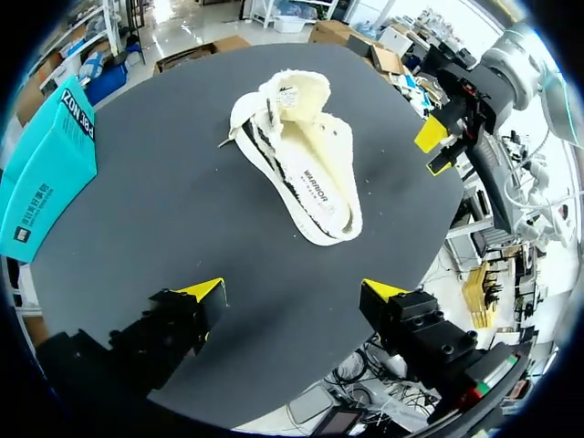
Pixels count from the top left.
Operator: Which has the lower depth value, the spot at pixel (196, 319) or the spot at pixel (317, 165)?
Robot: The closer one is the spot at pixel (196, 319).
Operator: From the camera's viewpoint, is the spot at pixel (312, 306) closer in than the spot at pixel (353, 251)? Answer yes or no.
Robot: Yes.
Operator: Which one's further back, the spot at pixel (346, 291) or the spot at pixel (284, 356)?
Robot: Farther: the spot at pixel (346, 291)
